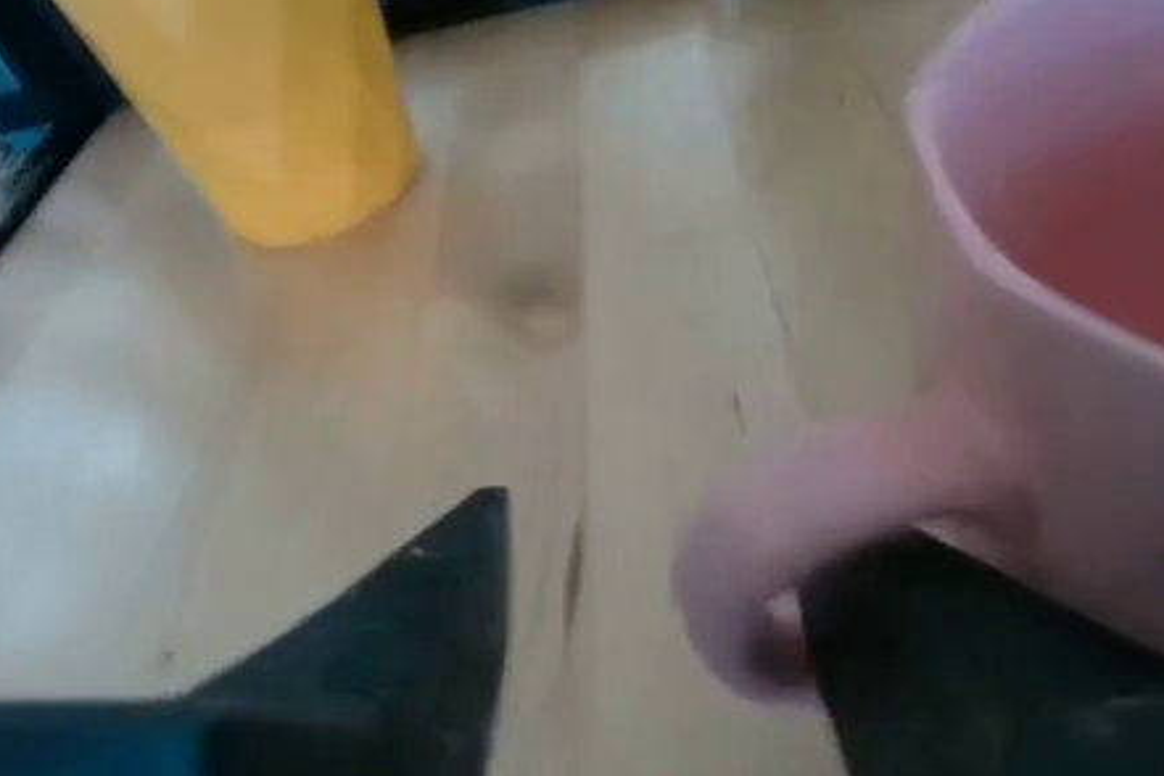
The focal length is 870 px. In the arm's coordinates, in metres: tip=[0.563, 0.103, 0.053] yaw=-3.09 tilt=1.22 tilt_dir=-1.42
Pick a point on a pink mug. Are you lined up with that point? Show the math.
Pink mug: pixel (1146, 444)
Going straight down, the gripper lands at: (707, 727)
Offset right in the image ≈ 0.042 m
Offset up in the image ≈ -0.024 m (as if seen from straight overhead; perspective puts the point's pixel above the landing spot)
Image right, in the arm's axes = (cos(yaw), sin(yaw)) = (cos(-3.09), sin(-3.09)) = (-0.999, -0.052)
Image up, in the arm's axes = (-sin(yaw), cos(yaw)) = (0.052, -0.999)
Move = offset right · image right + offset up · image up = 0.042 · (-0.999, -0.052) + (-0.024) · (0.052, -0.999) = (-0.043, 0.022) m
New position = tip + move = (0.563, 0.103) + (-0.043, 0.022) = (0.520, 0.125) m
Distance to move = √((-0.043)² + 0.022²) = 0.048 m
Lined up (within 0.02 m)? 0.048 ≥ 0.02, so no
